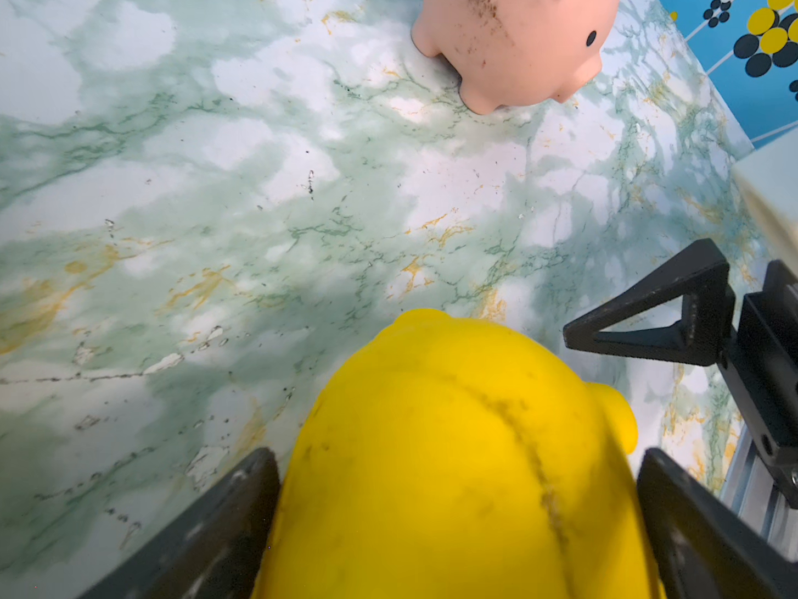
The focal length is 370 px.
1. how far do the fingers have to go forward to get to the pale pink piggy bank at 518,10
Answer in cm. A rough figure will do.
16 cm
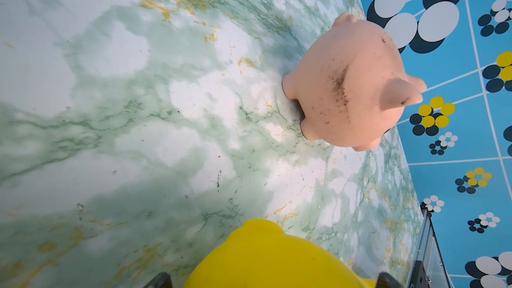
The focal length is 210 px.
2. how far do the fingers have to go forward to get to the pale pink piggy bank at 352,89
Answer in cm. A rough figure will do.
12 cm
